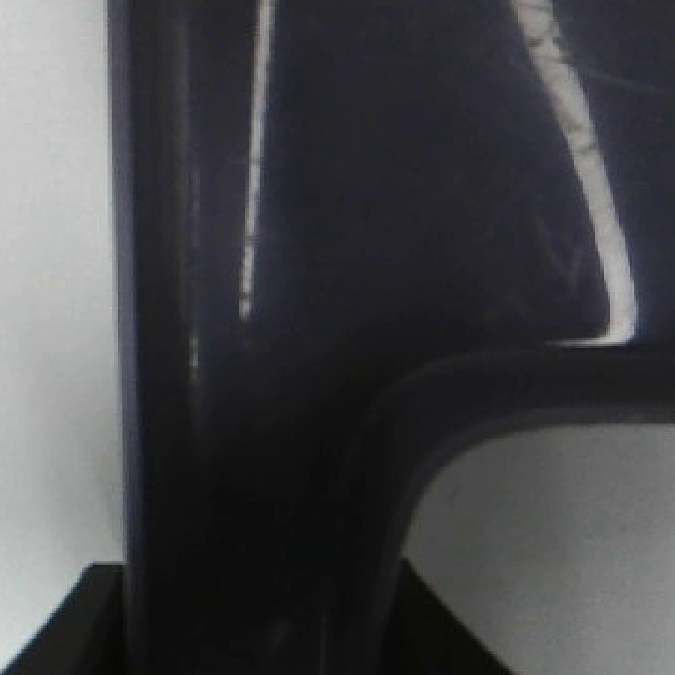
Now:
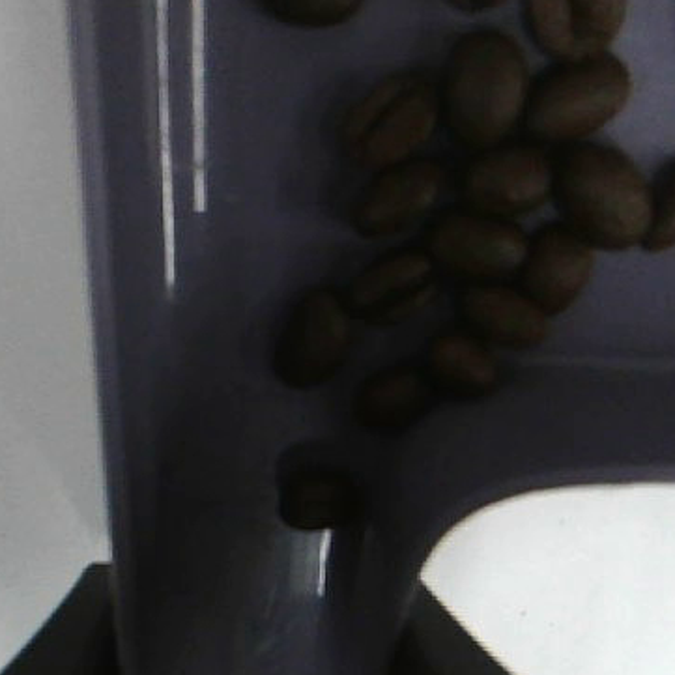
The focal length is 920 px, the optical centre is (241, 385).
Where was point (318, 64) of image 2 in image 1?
out of view
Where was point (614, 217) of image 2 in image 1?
out of view
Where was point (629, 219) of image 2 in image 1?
out of view
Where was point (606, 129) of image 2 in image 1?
out of view
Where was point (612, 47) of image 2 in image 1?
out of view
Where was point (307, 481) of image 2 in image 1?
moved
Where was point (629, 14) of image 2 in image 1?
out of view
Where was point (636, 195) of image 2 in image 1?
out of view
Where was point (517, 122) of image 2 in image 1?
out of view
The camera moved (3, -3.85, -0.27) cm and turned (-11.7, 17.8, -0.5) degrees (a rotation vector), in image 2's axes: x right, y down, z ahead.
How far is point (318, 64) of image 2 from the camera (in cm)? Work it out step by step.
In image 1: out of view, so can't triangulate
Estimated depth ≈ 10.4 cm
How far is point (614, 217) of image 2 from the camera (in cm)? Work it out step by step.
In image 1: out of view, so can't triangulate
Estimated depth ≈ 10.8 cm
